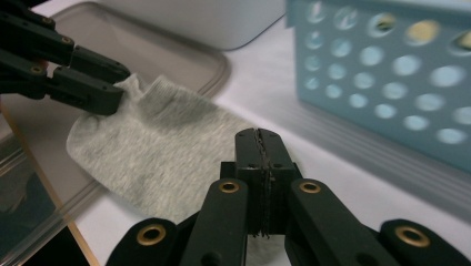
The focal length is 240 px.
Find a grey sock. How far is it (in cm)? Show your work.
Location: (152, 149)
Opposite edges: (118, 194), (187, 91)
Size in the image = √((187 - 118)² + (194 - 91)²) = 124 px
True size ≈ 7.3 cm
Depth = focal length × true size / size in the image = 240 × 7.3 / 124 = 14.1 cm
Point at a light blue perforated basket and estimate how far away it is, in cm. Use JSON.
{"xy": [383, 50], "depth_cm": 10.7}
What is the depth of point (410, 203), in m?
0.119
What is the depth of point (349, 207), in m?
0.123
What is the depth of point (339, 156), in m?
0.142
